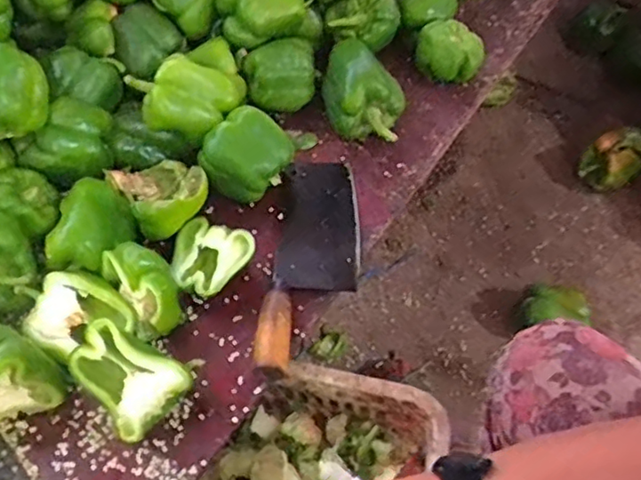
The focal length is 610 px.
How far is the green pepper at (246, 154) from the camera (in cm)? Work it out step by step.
Edge pixels: (212, 186), (278, 125)
True size ≈ 10.0 cm
Size in the image = √((278 - 212)² + (186 - 125)²) = 90 px
Distance = focal length × true size / size in the image = 610 × 10.0 / 90 = 67.8 cm
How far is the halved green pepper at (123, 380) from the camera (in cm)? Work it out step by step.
Edge pixels: (70, 353), (170, 412)
True size ≈ 10.5 cm
Size in the image = √((170 - 70)² + (412 - 353)²) = 116 px
Distance = focal length × true size / size in the image = 610 × 10.5 / 116 = 55.2 cm
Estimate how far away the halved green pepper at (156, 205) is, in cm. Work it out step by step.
Edge pixels: (106, 180), (208, 180)
True size ≈ 11.1 cm
Size in the image = 208 - 106 = 102 px
Distance = focal length × true size / size in the image = 610 × 11.1 / 102 = 66.4 cm
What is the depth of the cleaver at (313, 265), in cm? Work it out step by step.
Edge pixels: (324, 162), (283, 371)
True size ≈ 22.1 cm
Size in the image = √((324 - 283)² + (371 - 162)²) = 213 px
Distance = focal length × true size / size in the image = 610 × 22.1 / 213 = 63.3 cm
